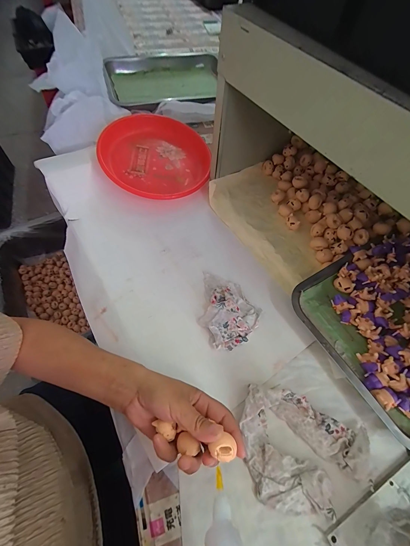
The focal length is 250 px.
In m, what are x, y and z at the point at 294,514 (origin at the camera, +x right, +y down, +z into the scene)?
(0.104, 0.281, 0.287)

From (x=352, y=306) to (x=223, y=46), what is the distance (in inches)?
16.48

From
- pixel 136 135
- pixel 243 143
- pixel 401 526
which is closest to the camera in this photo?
pixel 401 526

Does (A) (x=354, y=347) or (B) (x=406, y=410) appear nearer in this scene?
(B) (x=406, y=410)

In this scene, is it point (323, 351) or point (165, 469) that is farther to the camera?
point (323, 351)

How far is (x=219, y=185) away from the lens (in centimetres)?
51.1

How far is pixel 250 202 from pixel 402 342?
35.4 centimetres

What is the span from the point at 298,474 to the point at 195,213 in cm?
43.6

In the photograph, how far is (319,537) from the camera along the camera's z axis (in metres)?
0.281

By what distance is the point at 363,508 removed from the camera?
0.289 metres

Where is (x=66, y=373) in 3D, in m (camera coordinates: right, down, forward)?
(-0.180, 0.131, 0.322)

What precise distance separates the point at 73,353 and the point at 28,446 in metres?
0.133

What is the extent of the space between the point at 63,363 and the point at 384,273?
503 millimetres

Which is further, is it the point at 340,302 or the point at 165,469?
the point at 340,302

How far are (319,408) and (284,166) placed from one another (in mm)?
466

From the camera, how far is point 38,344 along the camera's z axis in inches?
12.95

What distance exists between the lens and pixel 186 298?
16.39 inches

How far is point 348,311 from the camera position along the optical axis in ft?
1.287

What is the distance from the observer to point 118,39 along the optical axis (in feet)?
1.917

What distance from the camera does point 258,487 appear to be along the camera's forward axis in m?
0.294

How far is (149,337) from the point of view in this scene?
1.263ft

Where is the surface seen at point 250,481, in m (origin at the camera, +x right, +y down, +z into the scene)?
(0.056, 0.255, 0.303)

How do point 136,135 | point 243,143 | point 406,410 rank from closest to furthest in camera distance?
point 406,410 < point 243,143 < point 136,135
